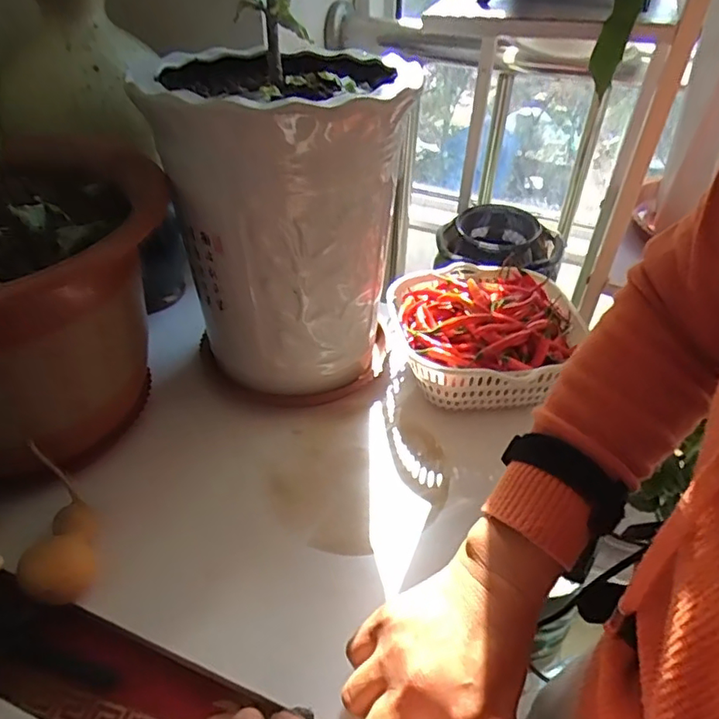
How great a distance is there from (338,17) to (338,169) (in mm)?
448

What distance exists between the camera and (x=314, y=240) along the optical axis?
18.43 inches

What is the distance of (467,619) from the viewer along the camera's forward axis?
1.080 feet

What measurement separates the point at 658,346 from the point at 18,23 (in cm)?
69.3

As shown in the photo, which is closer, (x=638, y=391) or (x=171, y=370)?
(x=638, y=391)

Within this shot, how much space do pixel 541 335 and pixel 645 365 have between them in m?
0.194

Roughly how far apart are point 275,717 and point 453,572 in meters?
0.147

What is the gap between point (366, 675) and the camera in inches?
13.18

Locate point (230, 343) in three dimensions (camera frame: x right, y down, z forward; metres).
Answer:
(-0.124, -0.015, 0.544)

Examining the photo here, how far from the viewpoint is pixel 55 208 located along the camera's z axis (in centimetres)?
44.9

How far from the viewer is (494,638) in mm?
323

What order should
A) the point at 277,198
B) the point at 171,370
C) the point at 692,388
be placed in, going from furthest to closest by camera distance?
1. the point at 171,370
2. the point at 277,198
3. the point at 692,388

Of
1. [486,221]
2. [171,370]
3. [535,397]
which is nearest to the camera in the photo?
[535,397]

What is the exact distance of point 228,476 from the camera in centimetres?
51.1

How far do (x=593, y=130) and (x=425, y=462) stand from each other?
0.512 meters

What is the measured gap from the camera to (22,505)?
0.463 m

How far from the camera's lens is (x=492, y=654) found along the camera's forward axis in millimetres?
320

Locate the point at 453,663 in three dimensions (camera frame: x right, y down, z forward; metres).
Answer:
(0.053, 0.170, 0.316)

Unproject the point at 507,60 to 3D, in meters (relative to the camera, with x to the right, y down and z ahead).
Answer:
(0.196, -0.396, 0.751)

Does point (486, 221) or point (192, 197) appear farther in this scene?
point (486, 221)

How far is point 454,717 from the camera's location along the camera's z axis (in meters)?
0.304

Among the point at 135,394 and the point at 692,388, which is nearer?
the point at 692,388

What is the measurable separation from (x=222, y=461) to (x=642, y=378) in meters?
0.357
